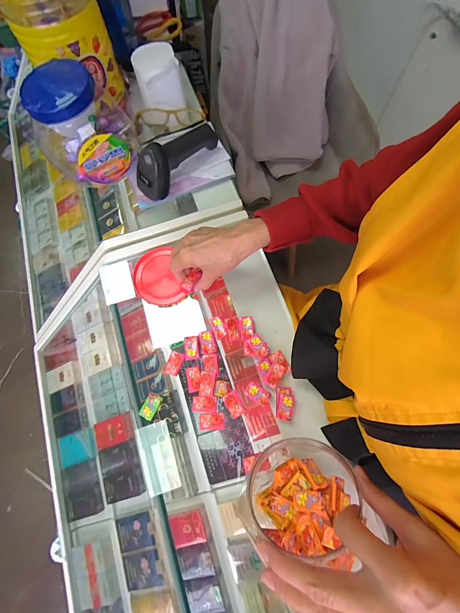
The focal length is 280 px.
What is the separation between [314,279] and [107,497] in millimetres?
1171

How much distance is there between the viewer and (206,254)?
0.374 m

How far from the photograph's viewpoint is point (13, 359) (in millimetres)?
1262

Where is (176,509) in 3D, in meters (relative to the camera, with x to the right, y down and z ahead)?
(-0.103, 0.392, 0.539)

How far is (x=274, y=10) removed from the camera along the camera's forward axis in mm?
804

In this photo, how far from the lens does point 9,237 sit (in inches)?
58.27

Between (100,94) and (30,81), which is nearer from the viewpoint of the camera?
(30,81)

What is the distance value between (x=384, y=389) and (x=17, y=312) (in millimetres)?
1607

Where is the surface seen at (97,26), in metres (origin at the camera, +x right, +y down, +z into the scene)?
(-0.210, -0.446, 0.444)

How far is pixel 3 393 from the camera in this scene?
48.42 inches

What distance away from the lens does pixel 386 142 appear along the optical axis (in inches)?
50.99

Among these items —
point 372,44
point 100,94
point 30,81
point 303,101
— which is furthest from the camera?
point 372,44

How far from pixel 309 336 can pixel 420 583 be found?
25.4cm

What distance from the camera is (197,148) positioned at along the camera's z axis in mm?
519

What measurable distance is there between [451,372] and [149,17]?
3.029 ft

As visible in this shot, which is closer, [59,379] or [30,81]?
[30,81]

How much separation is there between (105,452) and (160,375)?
0.202 metres

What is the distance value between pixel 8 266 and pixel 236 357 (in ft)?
4.824

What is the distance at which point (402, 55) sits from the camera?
1.249 meters

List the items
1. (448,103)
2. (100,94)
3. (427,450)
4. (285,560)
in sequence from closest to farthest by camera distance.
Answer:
(427,450) → (285,560) → (100,94) → (448,103)

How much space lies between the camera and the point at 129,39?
629 millimetres

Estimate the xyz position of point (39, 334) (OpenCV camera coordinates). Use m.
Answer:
(-0.490, 0.072, 0.718)

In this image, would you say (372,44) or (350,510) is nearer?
(350,510)
